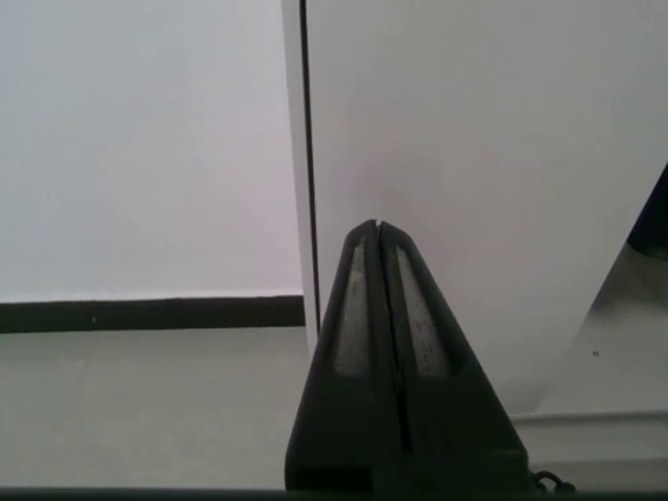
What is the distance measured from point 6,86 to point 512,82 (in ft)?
1.83

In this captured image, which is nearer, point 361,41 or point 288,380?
point 361,41

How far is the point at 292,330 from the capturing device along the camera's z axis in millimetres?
773

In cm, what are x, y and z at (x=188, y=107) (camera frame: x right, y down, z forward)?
(-17.3, -16.9, 54.5)

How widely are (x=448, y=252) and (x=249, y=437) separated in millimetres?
449

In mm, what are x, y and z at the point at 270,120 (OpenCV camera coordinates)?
(-77, -157, 555)

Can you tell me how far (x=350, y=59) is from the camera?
24.1 cm

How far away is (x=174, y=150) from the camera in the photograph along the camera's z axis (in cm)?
58.0

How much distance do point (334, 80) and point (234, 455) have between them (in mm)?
546

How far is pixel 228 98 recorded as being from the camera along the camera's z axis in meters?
0.54

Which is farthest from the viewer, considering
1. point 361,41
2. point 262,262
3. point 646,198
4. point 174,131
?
point 262,262

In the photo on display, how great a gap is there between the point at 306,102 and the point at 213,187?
392 millimetres

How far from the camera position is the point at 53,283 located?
2.348 feet

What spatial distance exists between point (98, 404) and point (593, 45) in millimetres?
741

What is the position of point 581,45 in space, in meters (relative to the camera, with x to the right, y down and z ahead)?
(0.135, -0.112, 0.247)

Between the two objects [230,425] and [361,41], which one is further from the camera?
[230,425]

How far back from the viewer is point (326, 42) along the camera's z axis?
23.4cm

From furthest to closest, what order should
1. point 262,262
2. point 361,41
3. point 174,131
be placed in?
point 262,262 → point 174,131 → point 361,41

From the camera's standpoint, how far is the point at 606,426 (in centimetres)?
62.3

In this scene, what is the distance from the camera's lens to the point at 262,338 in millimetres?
756

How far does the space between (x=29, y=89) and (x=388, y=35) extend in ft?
1.60

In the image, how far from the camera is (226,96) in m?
0.54

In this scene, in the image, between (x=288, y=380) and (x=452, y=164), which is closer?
(x=452, y=164)
